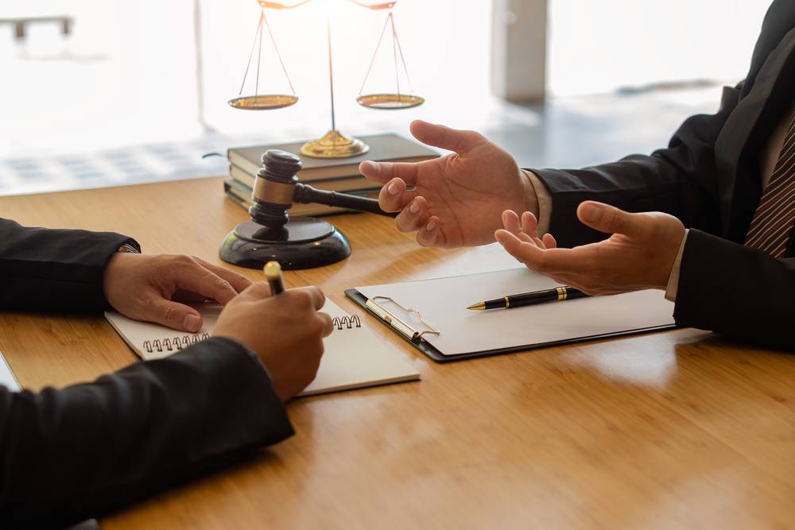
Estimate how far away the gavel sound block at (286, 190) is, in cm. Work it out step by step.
Opposite edges: (263, 154), (394, 216)
Actual size across the view ≈ 14.0 cm
Size in pixels = sqrt((394 - 263)^2 + (216 - 154)^2) = 145 px
Focal length ≈ 1850 px
Distance from the camera = focal length * actual size / size in pixels = 1850 * 14.0 / 145 = 178.6 cm
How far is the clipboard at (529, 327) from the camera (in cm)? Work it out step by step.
Opposite edges: (385, 325), (660, 292)
Actual size across the view ≈ 24.1 cm
Size in pixels = sqrt((660 - 385)^2 + (325 - 292)^2) = 277 px
Distance from the camera = focal length * actual size / size in pixels = 1850 * 24.1 / 277 = 161.0 cm
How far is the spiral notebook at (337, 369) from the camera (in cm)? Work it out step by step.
Opposite edges: (105, 314), (418, 379)
Actual size across the view ≈ 26.7 cm
Size in pixels = sqrt((418 - 105)^2 + (379 - 314)^2) = 320 px
Distance from the camera = focal length * actual size / size in pixels = 1850 * 26.7 / 320 = 154.4 cm
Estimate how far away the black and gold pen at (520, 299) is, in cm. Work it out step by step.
Opposite edges: (468, 307), (581, 291)
Actual size across the view ≈ 10.2 cm
Size in pixels = sqrt((581 - 468)^2 + (307 - 291)^2) = 114 px
Distance from the camera = focal length * actual size / size in pixels = 1850 * 10.2 / 114 = 165.5 cm
